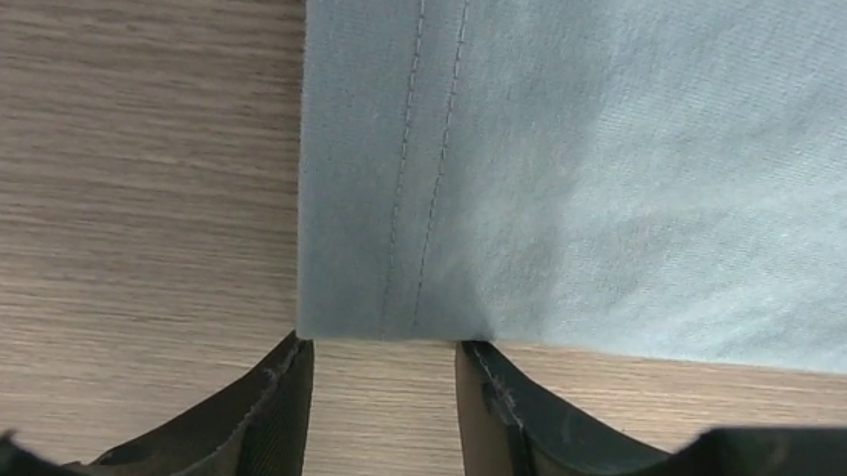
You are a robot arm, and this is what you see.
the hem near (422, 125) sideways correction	right: 0.7 cm
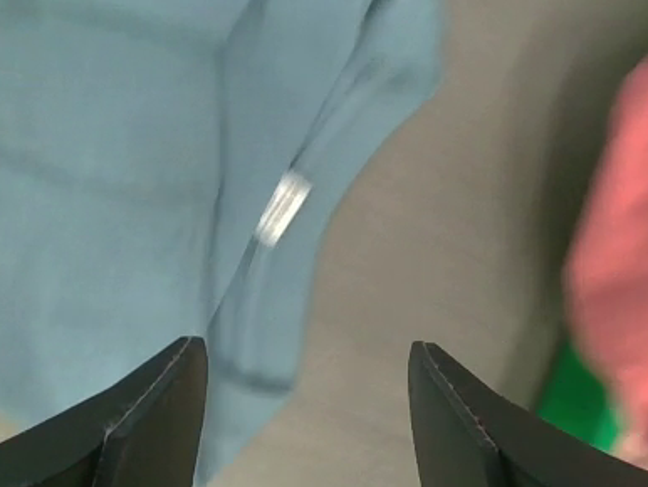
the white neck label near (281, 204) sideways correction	left: 1.3 cm
